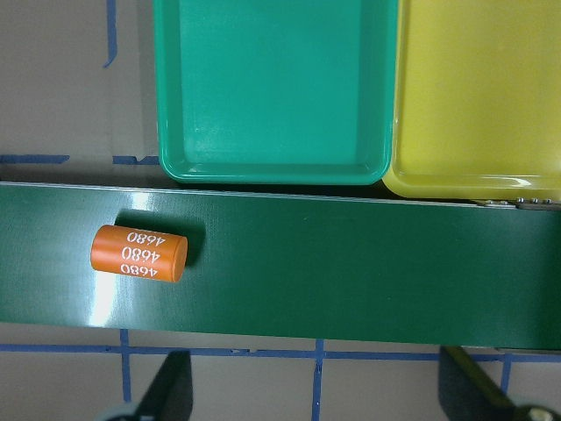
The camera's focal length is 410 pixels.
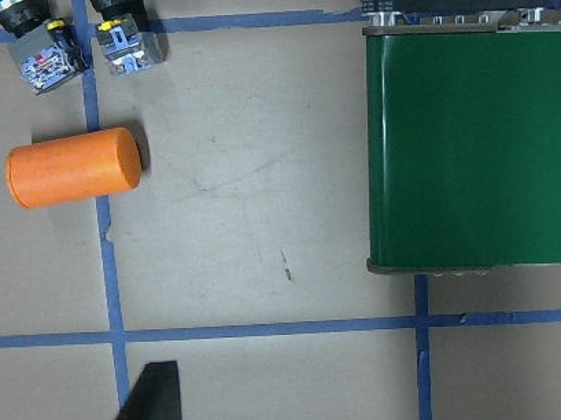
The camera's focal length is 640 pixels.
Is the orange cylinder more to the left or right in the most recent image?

left

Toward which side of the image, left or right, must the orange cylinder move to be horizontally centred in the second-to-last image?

right

